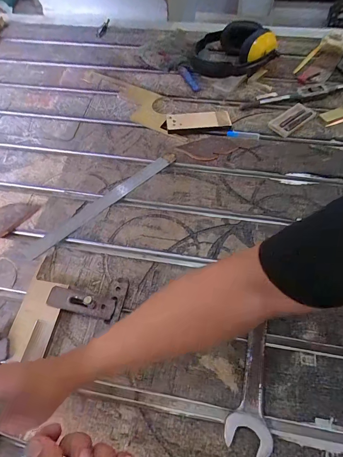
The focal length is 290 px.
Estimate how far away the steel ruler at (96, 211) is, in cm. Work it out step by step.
Endpoints: (25, 257), (172, 154)
Physical size ≈ 32.8 cm
Size in pixels = √((172 − 25)² + (257 − 154)²) = 179 px
Depth = focal length × physical size / size in pixels = 290 × 32.8 / 179 = 53.1 cm
